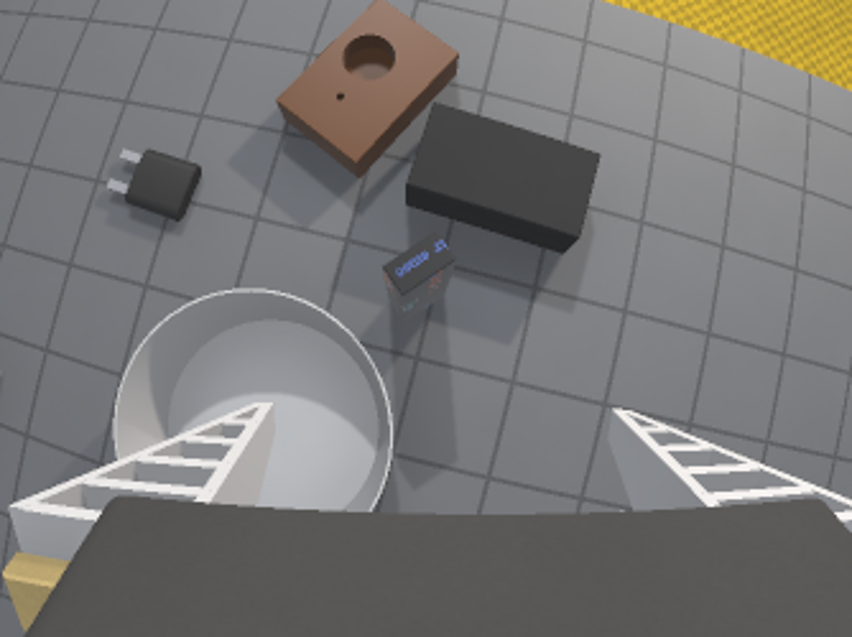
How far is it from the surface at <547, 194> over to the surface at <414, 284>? 11.9 centimetres
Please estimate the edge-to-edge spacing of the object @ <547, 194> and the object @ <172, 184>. 13.5 centimetres
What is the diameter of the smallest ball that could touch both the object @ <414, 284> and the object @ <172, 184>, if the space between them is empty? 14.4 centimetres
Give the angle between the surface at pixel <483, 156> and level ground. 0°
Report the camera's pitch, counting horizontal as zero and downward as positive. 84°
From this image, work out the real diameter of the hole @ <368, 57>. 3.3 centimetres
